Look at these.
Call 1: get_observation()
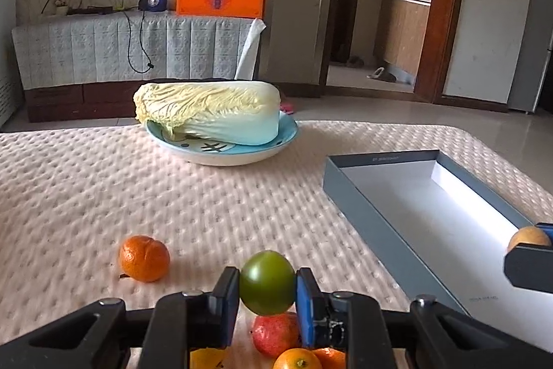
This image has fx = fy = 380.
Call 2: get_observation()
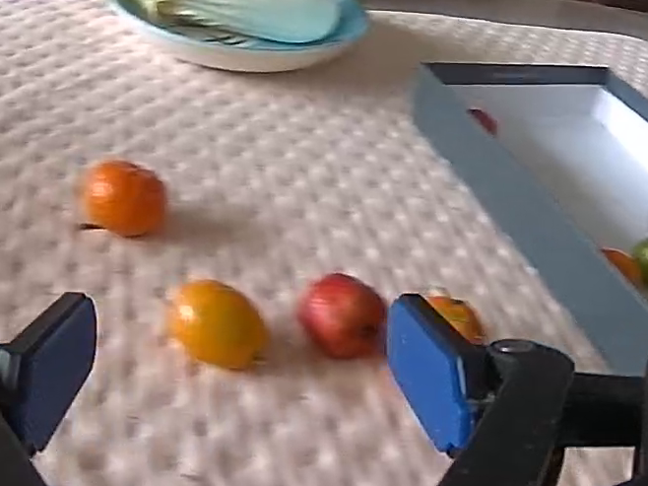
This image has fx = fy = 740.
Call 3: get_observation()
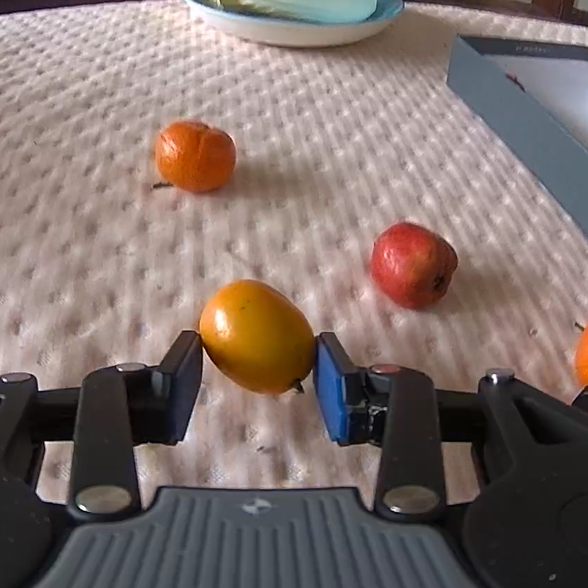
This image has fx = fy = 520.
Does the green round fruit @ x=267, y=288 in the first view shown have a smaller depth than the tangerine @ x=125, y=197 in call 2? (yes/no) Yes.
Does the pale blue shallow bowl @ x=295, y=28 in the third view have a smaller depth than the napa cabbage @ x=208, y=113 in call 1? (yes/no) Yes.
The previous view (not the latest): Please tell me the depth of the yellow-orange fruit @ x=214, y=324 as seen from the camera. About 0.279m.
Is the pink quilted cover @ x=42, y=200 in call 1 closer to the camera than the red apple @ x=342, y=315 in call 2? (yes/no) No.
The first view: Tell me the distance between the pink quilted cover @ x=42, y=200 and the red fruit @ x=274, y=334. About 0.296m.
